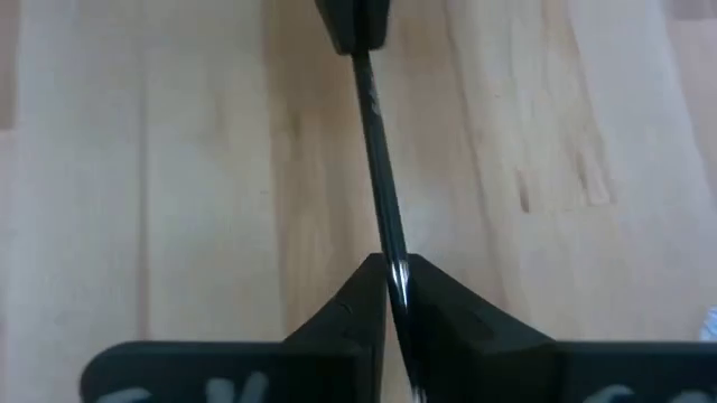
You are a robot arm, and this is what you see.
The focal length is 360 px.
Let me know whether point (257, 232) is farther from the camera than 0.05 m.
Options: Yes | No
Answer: Yes
